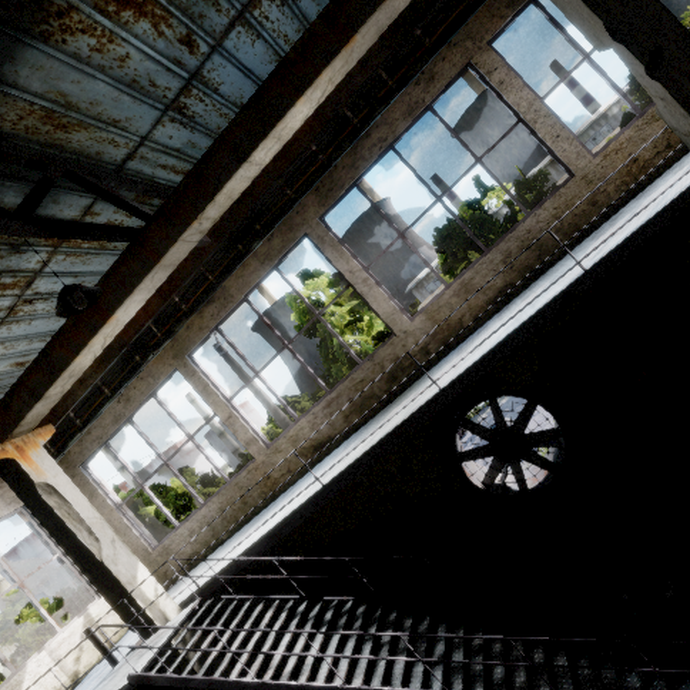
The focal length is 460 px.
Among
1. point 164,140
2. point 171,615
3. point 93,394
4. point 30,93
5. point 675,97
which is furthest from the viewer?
point 93,394

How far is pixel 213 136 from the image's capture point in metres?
7.75

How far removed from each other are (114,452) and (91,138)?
7.36 meters

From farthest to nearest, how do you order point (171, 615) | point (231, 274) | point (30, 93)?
1. point (231, 274)
2. point (171, 615)
3. point (30, 93)

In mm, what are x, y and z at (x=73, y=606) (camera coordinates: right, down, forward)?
(-19027, 18454, 34112)

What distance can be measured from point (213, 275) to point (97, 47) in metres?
4.56

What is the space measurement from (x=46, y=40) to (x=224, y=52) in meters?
2.36

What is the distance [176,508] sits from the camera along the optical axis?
149ft

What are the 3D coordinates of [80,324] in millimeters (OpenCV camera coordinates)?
(-3697, -302, 6692)

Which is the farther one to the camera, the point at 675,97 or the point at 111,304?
the point at 111,304

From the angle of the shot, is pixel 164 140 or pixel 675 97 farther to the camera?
pixel 164 140

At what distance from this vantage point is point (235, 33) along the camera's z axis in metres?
6.28

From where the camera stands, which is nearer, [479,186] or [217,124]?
[217,124]

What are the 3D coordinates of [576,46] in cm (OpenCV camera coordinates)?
(376, -483, 701)

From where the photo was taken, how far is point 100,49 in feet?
17.1

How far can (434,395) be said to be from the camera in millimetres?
6050

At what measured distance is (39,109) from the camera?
5.33 meters

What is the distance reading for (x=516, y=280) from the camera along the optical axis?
7819 mm

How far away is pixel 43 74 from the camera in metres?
5.04

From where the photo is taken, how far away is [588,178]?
724 cm

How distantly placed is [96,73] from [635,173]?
777cm

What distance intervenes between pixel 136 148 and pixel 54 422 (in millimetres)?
7403

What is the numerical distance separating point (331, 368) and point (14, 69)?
2319cm
